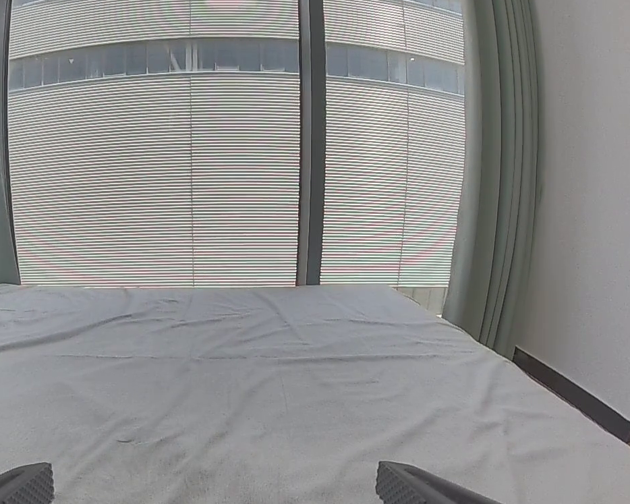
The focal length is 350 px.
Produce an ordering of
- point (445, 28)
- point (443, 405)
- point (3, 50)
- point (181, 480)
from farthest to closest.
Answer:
point (445, 28) > point (3, 50) > point (443, 405) > point (181, 480)

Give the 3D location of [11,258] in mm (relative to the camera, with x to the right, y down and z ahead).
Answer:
(-1319, -3, 1160)

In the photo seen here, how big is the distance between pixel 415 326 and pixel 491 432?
1.783 ft

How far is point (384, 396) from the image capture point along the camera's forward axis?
68.1 centimetres

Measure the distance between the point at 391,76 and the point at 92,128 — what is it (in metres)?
1.372

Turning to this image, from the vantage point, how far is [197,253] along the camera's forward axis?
1.511m

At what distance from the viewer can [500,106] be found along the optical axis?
157.5 centimetres

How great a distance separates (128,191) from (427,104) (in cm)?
143.1

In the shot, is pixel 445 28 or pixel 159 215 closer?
pixel 159 215

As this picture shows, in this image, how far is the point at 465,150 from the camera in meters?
1.634

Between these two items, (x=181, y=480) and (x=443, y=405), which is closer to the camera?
(x=181, y=480)

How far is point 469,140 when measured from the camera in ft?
5.231

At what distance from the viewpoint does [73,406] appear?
49.4 centimetres

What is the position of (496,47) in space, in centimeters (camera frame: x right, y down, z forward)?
(89.7, -95.3, 152.8)

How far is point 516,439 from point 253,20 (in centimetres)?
176.2

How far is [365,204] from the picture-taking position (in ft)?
5.274

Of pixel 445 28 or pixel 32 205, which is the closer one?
pixel 32 205

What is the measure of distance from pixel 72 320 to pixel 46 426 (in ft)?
1.796

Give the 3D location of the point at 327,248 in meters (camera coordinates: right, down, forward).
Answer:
(0.056, -0.016, 1.578)

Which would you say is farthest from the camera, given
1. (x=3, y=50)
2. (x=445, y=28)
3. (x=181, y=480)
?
(x=445, y=28)

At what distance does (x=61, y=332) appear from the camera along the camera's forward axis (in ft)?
2.563

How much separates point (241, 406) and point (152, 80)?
1427 millimetres

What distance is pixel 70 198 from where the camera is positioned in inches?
51.50
